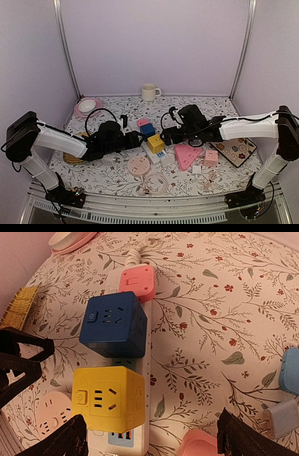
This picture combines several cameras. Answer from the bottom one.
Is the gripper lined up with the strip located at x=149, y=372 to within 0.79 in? no
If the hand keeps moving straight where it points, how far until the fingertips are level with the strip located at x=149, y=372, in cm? 11.0 cm in the pointing direction.
